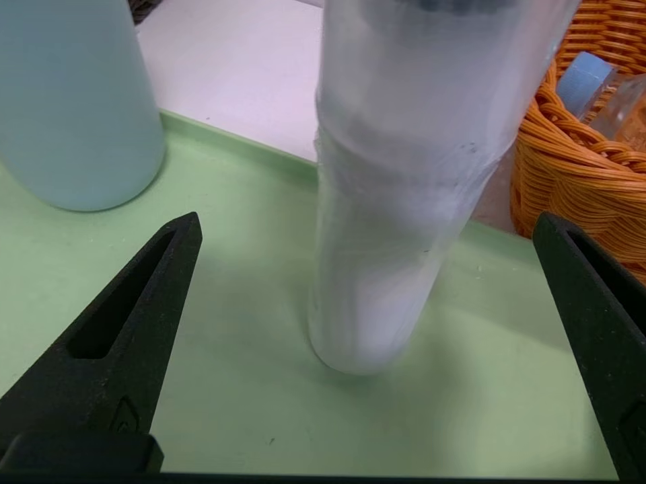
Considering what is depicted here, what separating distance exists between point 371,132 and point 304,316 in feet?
0.385

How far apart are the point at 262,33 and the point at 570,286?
280mm

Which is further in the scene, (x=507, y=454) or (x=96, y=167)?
(x=96, y=167)

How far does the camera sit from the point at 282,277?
19.0 cm

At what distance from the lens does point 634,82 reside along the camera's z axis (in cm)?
19.8

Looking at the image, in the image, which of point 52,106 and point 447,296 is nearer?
point 52,106

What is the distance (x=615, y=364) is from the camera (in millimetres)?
80

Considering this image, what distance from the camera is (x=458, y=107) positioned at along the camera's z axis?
0.070 metres

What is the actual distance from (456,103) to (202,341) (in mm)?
137

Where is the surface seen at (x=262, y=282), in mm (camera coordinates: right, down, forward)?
(-26, 17, 188)

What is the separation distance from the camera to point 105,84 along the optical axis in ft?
0.512

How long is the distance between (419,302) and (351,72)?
0.073 metres

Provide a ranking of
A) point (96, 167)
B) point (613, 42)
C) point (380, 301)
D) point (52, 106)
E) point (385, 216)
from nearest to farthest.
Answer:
point (385, 216) → point (380, 301) → point (52, 106) → point (96, 167) → point (613, 42)

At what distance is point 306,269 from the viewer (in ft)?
0.634

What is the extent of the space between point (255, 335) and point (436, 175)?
0.117 m

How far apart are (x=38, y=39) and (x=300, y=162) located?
0.117 m

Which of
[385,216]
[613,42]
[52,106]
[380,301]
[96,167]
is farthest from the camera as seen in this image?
[613,42]

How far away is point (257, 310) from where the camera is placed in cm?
18.0

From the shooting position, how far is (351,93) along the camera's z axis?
7.2cm

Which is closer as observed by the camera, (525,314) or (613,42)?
(525,314)

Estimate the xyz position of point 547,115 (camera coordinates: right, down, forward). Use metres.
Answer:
(0.071, -0.040, 0.137)

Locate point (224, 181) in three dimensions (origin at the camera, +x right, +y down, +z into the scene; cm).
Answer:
(-4.9, -3.0, 21.8)

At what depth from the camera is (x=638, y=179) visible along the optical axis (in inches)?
4.77
